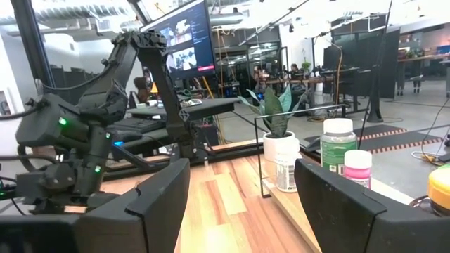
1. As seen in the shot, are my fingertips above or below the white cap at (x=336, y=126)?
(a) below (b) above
(a)
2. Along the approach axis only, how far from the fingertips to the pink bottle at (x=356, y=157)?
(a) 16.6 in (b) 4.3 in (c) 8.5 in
(c)
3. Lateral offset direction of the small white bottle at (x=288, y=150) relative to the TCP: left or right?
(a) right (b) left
(a)
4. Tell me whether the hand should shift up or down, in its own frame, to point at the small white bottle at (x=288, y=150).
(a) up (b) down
(b)
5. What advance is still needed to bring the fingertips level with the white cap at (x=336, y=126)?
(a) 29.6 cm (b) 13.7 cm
(a)
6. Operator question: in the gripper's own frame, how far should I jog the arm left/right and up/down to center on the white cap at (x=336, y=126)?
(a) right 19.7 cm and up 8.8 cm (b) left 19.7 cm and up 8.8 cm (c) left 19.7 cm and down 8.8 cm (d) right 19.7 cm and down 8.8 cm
(d)
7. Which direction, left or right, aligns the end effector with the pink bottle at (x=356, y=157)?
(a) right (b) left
(a)
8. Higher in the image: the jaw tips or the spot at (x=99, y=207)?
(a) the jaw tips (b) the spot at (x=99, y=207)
(a)
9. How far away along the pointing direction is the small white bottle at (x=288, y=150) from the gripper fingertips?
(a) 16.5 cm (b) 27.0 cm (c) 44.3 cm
(b)
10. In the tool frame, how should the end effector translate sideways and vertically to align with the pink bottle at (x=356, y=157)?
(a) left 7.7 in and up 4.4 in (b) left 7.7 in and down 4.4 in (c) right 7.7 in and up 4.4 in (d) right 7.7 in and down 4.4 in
(d)
